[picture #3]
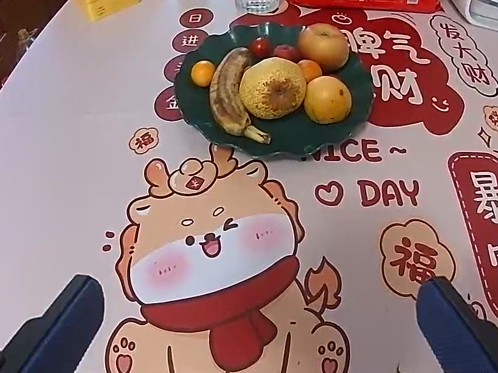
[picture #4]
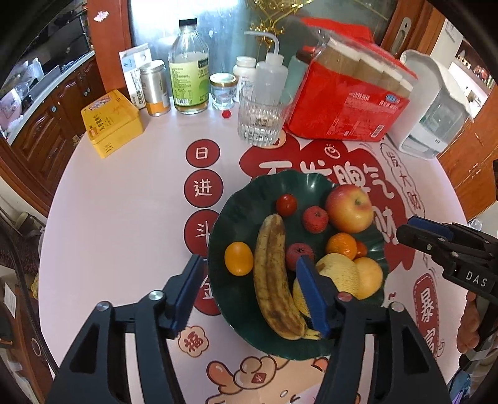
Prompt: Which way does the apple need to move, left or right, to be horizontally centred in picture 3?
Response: Left.

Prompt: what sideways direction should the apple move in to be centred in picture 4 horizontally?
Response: Left.

